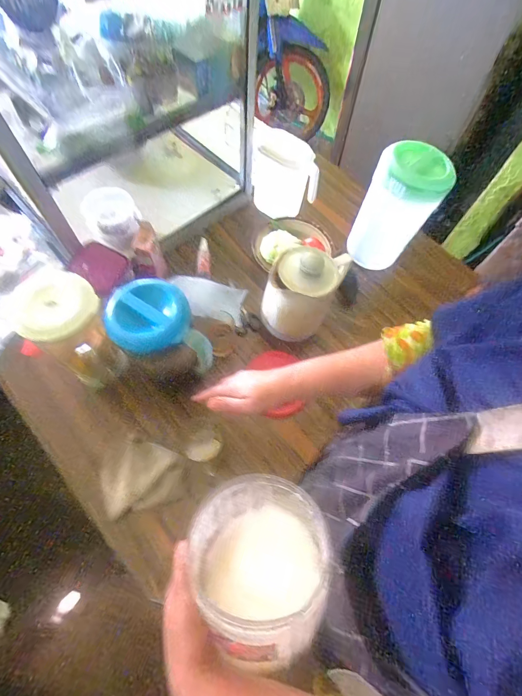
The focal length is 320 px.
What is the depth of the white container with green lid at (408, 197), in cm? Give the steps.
Edges: (439, 149), (353, 261)
Actual span ≈ 34.6 cm
Span in the image = √((439 − 353)² + (261 − 149)²) = 141 px
Distance = focal length × actual span ÷ span in the image = 320 × 34.6 ÷ 141 = 78.5 cm
